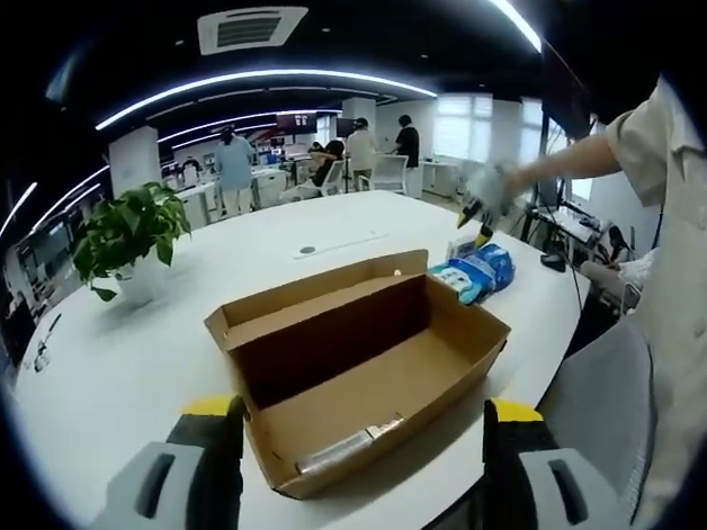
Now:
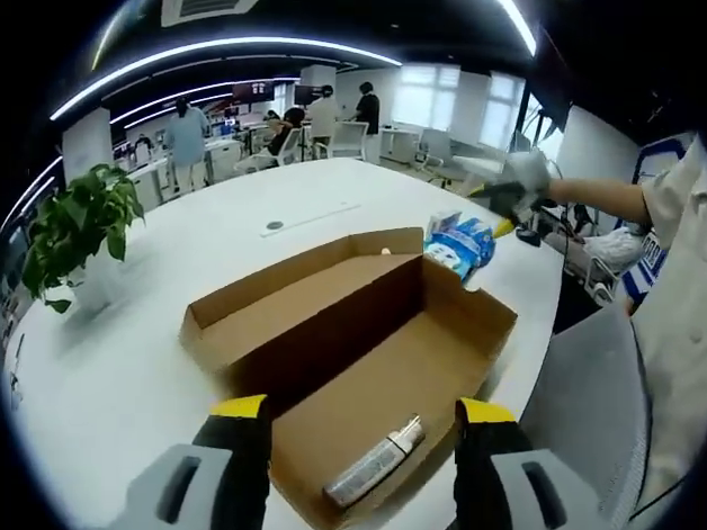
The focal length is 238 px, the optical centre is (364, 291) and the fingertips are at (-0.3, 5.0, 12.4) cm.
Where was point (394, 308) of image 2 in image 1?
[398, 322]
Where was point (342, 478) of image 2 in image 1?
[315, 457]
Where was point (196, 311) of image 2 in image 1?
[227, 311]
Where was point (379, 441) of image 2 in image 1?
[357, 432]
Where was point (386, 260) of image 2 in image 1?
[394, 279]
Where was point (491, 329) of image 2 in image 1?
[484, 341]
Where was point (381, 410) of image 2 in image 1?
[367, 406]
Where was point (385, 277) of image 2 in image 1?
[385, 291]
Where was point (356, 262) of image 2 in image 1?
[370, 282]
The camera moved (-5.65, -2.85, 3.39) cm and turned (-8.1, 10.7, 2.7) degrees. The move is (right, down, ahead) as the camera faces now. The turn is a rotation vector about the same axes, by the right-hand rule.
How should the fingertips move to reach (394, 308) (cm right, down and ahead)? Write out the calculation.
In image 1: (398, 322)
Lens distortion: small
Corrected for the turn = (398, 322) rotated by (8.1, -10.7, -2.7) degrees = (354, 287)
Parallax in x = 354 - 394 = -40 px
Pixels from centre = 354 - 364 = -10 px
Depth = (focal length · move right - pixels from centre · move ahead) / parallax = (238 · (-5.65) - (-10) · 3.39) / (-40) = (-1344.7 - (-33.9)) / (-40) = -1310.8 / (-40) = 32.8 cm
Right of the camera = (x - centre x) · depth / focal length = (394 - 364) · 32.8 / 238 = 4.1 cm
Down from the camera = (y - centre y) · depth / focal length = (308 - 291) · 32.8 / 238 = 2.3 cm
Offset = (right, down, depth) - fingertips = (4.1, 2.3, 32.8) - (-0.3, 5.0, 12.4) = (4.4, -2.7, 20.4) cm
Between the fingers? no
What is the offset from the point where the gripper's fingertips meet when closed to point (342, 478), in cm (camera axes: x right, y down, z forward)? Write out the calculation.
In image 1: (315, 457)
Lens distortion: too large to triangulate
Depth by eye ≈ 15.8 cm
Right of the camera ≈ -1.9 cm
Down from the camera ≈ 16.2 cm
Offset = (right, down, depth) - fingertips = (-1.9, 16.2, 15.8) - (-0.3, 5.0, 12.4) = (-1.6, 11.2, 3.4) cm
Between the fingers? no
